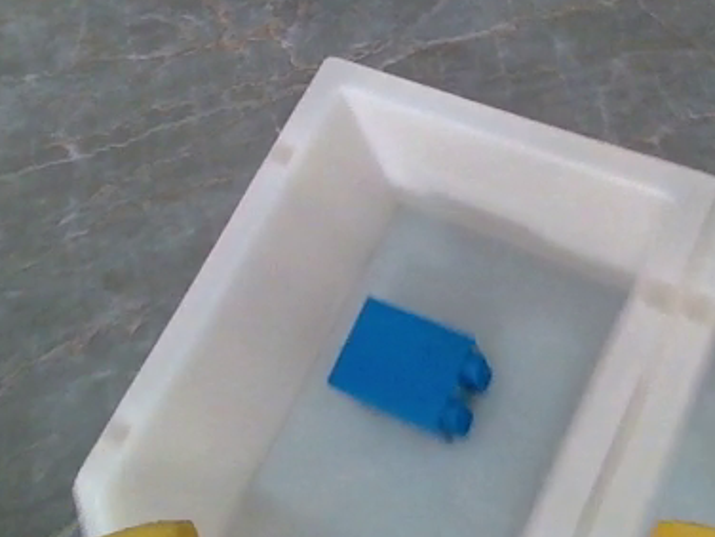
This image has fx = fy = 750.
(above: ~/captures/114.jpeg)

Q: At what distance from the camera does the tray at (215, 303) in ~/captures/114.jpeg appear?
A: The camera is 21.0 cm from the tray at (215, 303) in ~/captures/114.jpeg.
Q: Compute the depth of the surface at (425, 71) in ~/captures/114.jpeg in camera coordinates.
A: Depth: 31.2 cm.
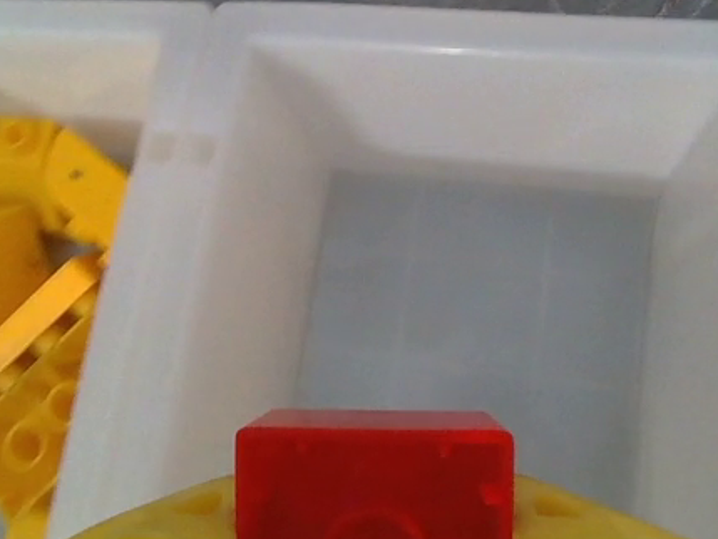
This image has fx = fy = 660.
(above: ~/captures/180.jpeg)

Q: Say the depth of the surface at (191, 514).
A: That's 7.9 cm.
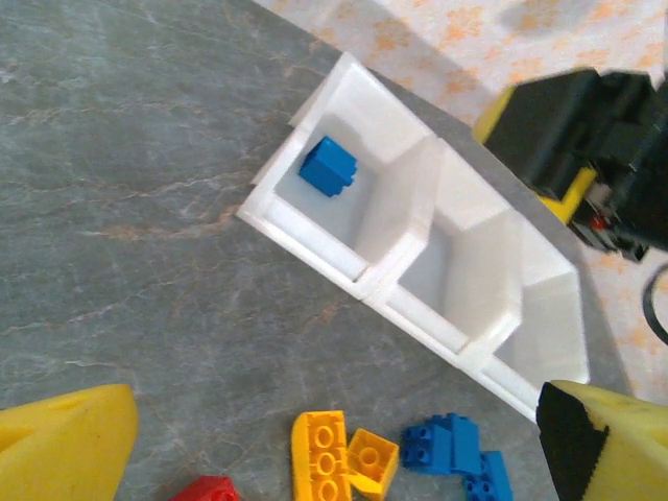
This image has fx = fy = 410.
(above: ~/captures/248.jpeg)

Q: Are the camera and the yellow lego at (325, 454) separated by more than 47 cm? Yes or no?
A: No.
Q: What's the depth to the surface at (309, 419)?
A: Close to 27.3 cm.
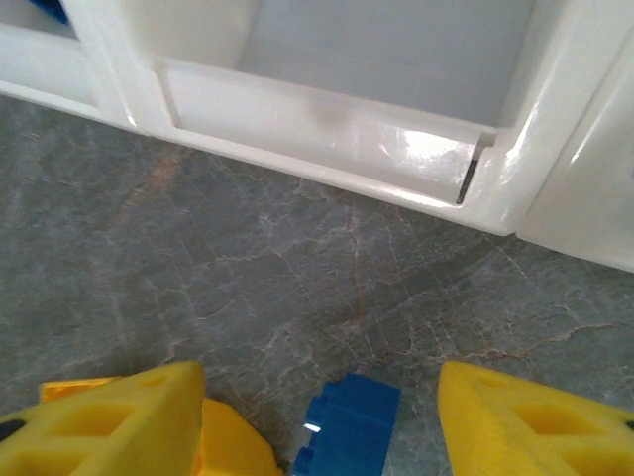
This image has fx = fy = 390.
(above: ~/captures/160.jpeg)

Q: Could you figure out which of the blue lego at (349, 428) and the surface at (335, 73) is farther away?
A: The surface at (335, 73) is further.
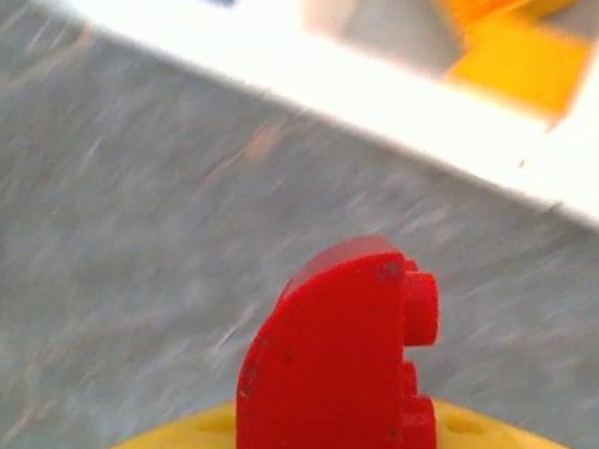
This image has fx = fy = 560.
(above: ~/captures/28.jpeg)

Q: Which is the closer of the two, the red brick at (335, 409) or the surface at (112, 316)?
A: The red brick at (335, 409) is closest.
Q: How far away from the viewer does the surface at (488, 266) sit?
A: About 21.5 cm.
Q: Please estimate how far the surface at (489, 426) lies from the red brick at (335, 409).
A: Around 2.7 cm.
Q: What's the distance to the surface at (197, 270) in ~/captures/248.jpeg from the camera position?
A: Estimated at 28.7 cm.
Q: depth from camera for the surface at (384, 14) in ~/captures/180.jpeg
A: Its depth is about 13.5 cm.
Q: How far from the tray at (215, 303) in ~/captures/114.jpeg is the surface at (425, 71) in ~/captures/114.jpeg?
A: Just about 15.3 cm.
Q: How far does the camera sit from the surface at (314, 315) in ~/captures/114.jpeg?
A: Roughly 26.0 cm from the viewpoint.
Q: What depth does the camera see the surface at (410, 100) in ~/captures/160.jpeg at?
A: The surface at (410, 100) in ~/captures/160.jpeg sits about 13.6 cm away.
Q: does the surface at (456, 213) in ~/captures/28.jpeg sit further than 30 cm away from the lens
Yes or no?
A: No.
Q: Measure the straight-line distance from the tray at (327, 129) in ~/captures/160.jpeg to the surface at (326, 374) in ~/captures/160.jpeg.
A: 8.6 cm
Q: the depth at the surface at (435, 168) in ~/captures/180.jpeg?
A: It's 19.2 cm away.
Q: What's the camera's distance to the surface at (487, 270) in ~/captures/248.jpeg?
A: 40.2 cm from the camera.
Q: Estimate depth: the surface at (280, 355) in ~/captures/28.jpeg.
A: The depth is 6.6 cm.
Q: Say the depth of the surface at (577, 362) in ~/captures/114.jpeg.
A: Estimated at 24.7 cm.
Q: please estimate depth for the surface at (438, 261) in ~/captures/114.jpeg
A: It's about 27.4 cm away.
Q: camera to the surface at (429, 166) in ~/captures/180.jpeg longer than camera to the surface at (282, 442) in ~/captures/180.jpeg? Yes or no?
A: Yes.
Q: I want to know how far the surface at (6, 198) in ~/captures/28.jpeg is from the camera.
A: 27.6 cm.
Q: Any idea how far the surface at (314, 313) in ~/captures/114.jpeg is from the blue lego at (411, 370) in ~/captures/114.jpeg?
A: approx 4.6 cm
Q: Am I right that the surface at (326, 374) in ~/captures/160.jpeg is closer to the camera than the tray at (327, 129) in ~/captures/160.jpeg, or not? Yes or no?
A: No.
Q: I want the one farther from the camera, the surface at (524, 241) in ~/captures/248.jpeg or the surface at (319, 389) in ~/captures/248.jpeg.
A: Farther: the surface at (524, 241) in ~/captures/248.jpeg
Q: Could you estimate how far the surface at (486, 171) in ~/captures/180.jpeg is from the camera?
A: Estimated at 18.7 cm.
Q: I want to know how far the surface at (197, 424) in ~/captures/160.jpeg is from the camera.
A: Roughly 8.9 cm from the viewpoint.
